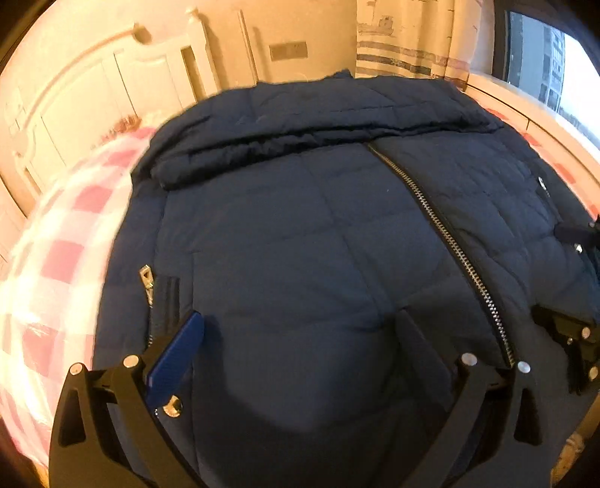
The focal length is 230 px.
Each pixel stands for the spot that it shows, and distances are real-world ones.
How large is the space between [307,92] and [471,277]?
258 mm

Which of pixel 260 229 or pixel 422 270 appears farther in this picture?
pixel 260 229

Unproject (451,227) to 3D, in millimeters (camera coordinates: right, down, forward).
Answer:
(98, -13, 126)

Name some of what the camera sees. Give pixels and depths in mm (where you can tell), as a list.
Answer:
- jacket (308, 240): 135 mm
- bed (56, 240)
- main zipper (448, 239): 122 mm

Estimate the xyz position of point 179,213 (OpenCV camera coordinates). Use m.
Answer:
(-0.102, -0.029, 0.178)

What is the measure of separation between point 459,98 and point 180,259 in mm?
363

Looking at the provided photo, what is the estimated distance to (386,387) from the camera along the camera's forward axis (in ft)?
0.27

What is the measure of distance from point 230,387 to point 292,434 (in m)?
0.04

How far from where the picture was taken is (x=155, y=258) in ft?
0.49

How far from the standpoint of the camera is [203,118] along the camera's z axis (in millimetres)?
199

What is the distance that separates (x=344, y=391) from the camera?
3.31 inches

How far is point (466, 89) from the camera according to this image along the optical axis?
412 millimetres

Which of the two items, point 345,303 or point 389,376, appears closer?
point 389,376

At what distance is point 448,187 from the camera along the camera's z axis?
145 mm

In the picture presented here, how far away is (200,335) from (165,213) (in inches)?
5.09

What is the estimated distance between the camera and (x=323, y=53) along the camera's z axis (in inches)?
32.80

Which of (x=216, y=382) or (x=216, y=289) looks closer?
(x=216, y=382)

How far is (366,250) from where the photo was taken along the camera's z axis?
12.5cm
